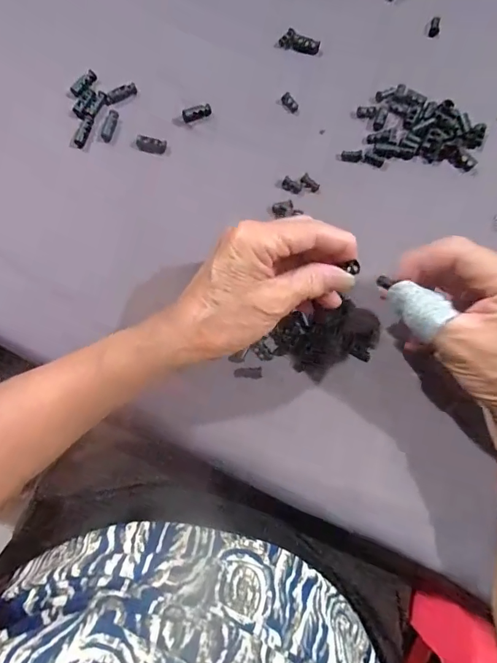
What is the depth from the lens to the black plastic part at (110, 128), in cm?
35.1
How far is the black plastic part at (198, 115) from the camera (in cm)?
35.6
